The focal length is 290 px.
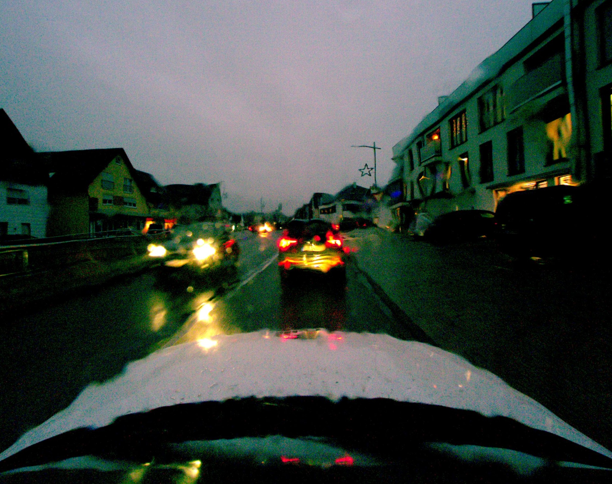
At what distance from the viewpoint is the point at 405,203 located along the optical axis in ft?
106

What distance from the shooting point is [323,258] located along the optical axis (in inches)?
288

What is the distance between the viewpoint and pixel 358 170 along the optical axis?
86.8ft

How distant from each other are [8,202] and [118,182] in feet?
44.1

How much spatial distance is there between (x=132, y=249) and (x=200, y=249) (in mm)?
3838

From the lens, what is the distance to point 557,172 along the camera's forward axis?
42.9ft

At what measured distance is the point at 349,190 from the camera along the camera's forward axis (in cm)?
7809

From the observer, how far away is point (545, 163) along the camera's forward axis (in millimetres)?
13849

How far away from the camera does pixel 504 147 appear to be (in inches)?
651

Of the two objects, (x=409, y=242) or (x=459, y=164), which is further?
(x=459, y=164)

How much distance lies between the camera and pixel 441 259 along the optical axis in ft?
32.3

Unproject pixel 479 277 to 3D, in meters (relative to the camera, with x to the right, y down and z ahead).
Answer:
(4.09, 0.81, 7.03)

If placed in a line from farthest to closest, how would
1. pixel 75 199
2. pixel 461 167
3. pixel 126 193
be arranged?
pixel 126 193
pixel 75 199
pixel 461 167

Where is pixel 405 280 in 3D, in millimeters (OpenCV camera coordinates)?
(2455, 930, 7309)

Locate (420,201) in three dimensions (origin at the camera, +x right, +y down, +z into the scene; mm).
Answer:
(9821, -3446, 24890)

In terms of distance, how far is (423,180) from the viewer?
28.6 metres

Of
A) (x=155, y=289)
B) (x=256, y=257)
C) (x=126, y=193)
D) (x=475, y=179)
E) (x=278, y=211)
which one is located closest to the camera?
(x=155, y=289)

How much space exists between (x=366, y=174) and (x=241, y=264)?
61.9 feet

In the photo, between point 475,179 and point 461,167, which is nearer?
point 475,179

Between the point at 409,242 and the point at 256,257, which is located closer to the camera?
the point at 256,257

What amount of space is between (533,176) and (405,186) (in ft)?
60.6

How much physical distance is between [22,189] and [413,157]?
127 ft

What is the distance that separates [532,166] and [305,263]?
1415 centimetres
